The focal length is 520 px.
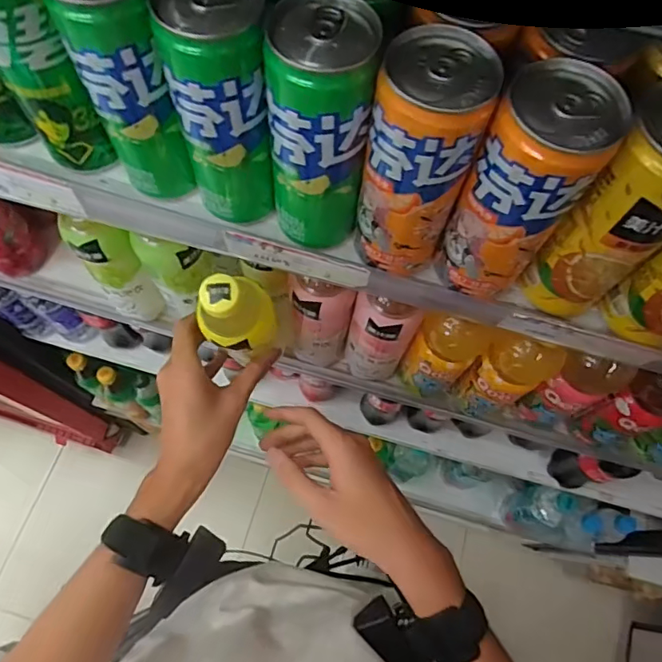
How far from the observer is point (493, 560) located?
144.1 cm

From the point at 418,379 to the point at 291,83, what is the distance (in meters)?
0.344

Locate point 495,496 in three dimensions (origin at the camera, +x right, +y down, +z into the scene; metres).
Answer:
(0.352, 0.354, 1.112)

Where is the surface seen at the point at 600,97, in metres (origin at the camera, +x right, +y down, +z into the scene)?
(0.120, -0.105, 0.233)

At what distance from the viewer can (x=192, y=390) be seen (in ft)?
1.403

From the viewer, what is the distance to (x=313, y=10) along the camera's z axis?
0.244m

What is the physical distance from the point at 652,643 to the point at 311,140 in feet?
5.131

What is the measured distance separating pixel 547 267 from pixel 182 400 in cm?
29.3

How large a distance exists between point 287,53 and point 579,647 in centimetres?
152.2

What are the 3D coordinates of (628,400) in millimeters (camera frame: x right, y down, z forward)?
(265, 62, 464)

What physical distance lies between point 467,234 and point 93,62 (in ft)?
0.712

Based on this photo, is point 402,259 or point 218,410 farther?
point 218,410

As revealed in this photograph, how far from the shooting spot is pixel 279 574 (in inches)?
20.68

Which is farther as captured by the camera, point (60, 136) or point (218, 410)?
point (218, 410)

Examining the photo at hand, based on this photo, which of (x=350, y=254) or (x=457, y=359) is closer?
(x=350, y=254)

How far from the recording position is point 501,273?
0.310 m

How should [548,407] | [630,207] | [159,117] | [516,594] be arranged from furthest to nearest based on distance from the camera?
[516,594] > [548,407] > [159,117] > [630,207]

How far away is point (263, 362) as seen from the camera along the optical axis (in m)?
0.476

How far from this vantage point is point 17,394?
117.7cm

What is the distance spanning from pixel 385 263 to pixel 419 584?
233mm

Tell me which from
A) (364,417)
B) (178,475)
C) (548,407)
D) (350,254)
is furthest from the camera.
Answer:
(364,417)

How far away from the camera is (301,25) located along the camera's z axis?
24.2cm

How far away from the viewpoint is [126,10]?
25.2 cm
